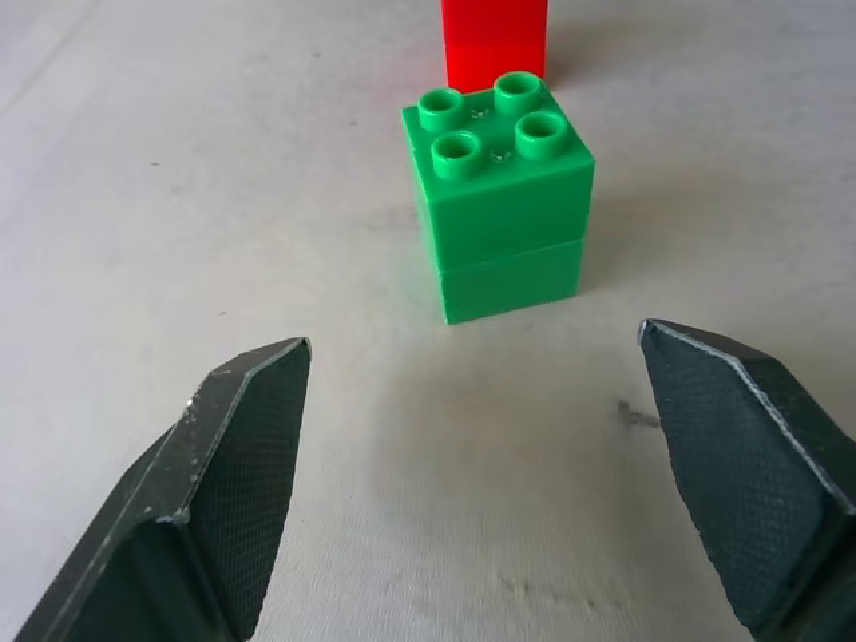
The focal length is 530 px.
How much is the distance from the red cube at column 494, row 42 to the green cube at column 502, row 216?
a: 8 centimeters
b: 22 centimeters
c: 36 centimeters
d: 13 centimeters
Answer:
a
What gripper opening do I need for the green cube at column 502, row 216?
a: 5 centimeters
b: 2 centimeters
c: 7 centimeters
d: 3 centimeters
Answer:
d
Tell me the distance from the viewpoint to the green cube at column 502, row 216.
a: 11 centimeters
b: 23 centimeters
c: 5 centimeters
d: 2 centimeters
Answer:
a
Looking at this photo, what's the depth of the red cube at column 494, row 42?
a: 10 centimeters
b: 16 centimeters
Answer:
b
